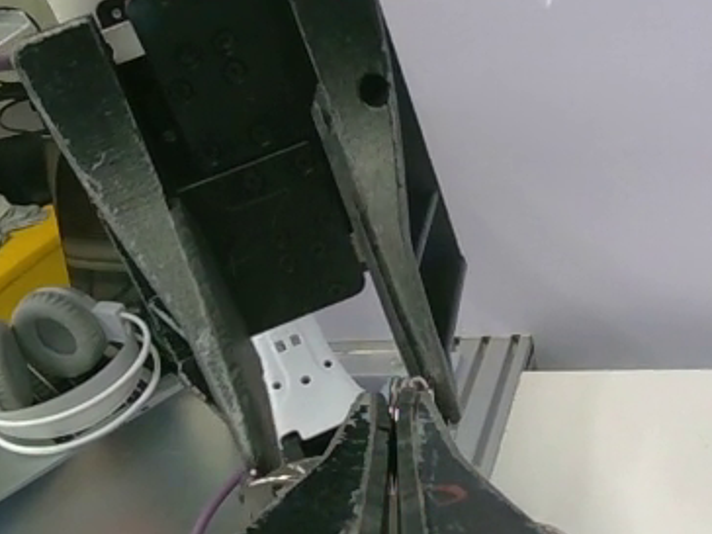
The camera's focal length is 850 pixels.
Q1. Which is the closer of the two, pixel (636, 251) or pixel (288, 292)?
A1. pixel (288, 292)

Q2. Tell me how far into the scene pixel (458, 14) sits, measured from the camera. Use millimeters. Leave out the unit.
A2. 676

Q3. Looking at this photo, what's the depth of pixel (675, 462), in millimeters? Leave out the unit.
A3. 607

Q4. 100 millimeters: is pixel (259, 55) farther than that from the camera? Write 1 for yes and 0 for no.
A4. 1

Q5. Looking at this photo, what's the depth of pixel (695, 247), in millimeters? Leave out the unit.
A5. 703

Q6. depth from camera for pixel (212, 20)
Use millimeters. Leave out the unit.
A6. 215

Q7. What distance is there between pixel (695, 247) and pixel (675, 462), in millimeters? Leave out the unit.
A7. 195

